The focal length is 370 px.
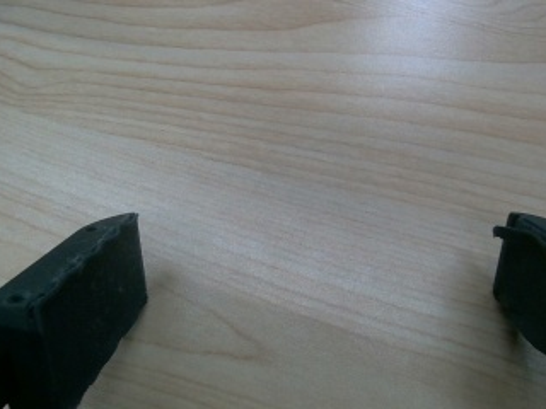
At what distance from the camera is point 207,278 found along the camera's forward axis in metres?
0.101

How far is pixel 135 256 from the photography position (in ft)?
0.270

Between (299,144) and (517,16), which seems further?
(517,16)

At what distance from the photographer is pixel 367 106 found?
12.7cm

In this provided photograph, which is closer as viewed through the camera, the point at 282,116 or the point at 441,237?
the point at 441,237

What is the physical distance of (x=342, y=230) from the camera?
10.6 centimetres

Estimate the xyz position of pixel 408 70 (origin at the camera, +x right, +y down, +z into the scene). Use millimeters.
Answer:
(50, -49, 134)

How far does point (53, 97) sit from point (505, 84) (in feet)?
0.528

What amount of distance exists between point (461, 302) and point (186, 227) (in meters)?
0.079

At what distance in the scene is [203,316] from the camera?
9.7 cm

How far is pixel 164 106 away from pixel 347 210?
72mm

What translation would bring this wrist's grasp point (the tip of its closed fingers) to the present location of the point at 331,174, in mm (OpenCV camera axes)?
(5, -18, 3)

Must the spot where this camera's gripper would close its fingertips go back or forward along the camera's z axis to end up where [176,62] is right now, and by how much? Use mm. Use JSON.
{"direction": "forward", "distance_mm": 27}

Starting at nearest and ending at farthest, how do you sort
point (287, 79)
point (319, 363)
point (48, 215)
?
1. point (319, 363)
2. point (48, 215)
3. point (287, 79)

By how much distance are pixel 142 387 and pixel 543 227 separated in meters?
0.097

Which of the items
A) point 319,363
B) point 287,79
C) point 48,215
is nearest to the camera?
point 319,363

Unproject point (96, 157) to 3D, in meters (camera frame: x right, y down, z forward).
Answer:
(-0.056, -0.015, 0.120)

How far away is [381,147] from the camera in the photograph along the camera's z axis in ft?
0.390

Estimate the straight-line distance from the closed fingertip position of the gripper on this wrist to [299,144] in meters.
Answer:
0.030

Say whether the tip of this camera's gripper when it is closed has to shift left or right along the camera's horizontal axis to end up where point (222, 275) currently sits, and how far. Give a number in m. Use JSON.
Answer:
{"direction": "left", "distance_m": 0.027}

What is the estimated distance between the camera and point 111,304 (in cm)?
7.4

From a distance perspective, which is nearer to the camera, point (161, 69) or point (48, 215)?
point (48, 215)

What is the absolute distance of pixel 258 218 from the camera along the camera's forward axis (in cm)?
10.9

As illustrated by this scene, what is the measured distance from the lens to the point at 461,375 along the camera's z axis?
3.48 inches

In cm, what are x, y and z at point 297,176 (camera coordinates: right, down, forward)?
(0.8, -0.9, 11.5)

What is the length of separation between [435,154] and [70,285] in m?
0.106

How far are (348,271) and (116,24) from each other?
0.432ft
